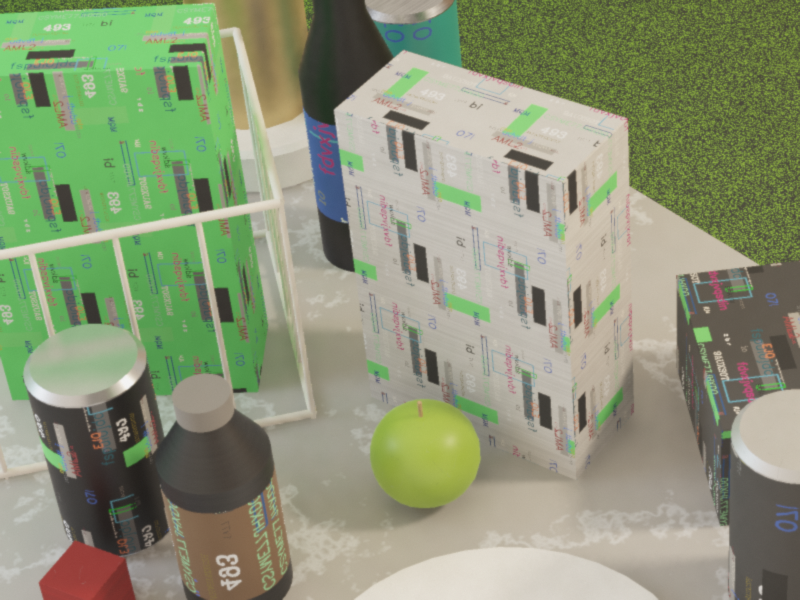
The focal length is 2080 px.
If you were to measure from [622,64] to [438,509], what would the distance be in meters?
1.77

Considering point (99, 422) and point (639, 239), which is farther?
point (639, 239)

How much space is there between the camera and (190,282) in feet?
3.95

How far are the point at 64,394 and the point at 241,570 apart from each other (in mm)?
131

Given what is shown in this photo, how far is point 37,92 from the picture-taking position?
3.688 ft

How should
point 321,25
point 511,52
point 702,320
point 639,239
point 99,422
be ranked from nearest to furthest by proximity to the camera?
point 99,422 < point 702,320 < point 321,25 < point 639,239 < point 511,52

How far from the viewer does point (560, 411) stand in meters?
1.15

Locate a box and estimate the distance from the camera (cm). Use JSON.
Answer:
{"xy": [121, 161], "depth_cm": 115.1}

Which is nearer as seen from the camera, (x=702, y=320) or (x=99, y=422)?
(x=99, y=422)

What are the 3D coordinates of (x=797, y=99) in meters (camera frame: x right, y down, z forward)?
(0.528, -0.266, 2.758)

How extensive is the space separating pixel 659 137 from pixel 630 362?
1567 millimetres

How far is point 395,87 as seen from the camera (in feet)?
3.68

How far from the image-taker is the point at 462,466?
1.14m

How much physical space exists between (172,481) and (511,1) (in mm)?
2037

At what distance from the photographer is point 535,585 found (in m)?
1.10

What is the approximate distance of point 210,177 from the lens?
3.790 feet

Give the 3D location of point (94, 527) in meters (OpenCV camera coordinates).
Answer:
(-0.168, 0.125, 1.142)

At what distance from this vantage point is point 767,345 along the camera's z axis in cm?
114.1
